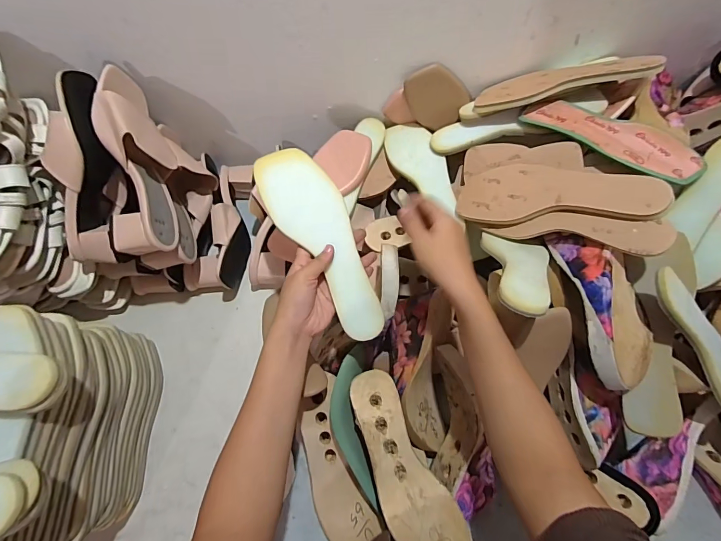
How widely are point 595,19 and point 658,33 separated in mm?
115

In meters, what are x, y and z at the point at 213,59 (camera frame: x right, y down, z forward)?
(-0.202, -0.292, 0.542)

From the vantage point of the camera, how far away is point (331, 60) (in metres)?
0.551

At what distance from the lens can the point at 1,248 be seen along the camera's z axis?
45.5 centimetres

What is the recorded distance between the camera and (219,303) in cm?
64.5

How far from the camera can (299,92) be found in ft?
1.960

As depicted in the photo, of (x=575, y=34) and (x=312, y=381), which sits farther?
(x=575, y=34)

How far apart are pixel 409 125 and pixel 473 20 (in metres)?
0.179

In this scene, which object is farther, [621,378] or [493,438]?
[621,378]

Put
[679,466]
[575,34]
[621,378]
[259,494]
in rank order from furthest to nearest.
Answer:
[575,34]
[679,466]
[621,378]
[259,494]

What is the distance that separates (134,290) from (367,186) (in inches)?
16.09

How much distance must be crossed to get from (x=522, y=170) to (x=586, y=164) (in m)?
0.080

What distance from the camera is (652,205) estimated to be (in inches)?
16.34

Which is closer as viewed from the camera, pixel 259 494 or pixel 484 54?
pixel 259 494

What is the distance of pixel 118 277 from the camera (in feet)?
1.972

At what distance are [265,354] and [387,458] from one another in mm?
207

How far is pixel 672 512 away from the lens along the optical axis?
469 mm

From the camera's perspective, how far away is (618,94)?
52.7cm

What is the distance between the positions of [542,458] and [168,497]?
50.3cm

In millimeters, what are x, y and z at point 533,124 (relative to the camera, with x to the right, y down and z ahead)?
(252, -212, 548)

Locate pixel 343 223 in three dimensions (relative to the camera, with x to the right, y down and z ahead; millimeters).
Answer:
(-20, -55, 454)

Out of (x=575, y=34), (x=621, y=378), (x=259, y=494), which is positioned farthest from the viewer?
(x=575, y=34)

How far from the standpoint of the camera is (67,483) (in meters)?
0.410
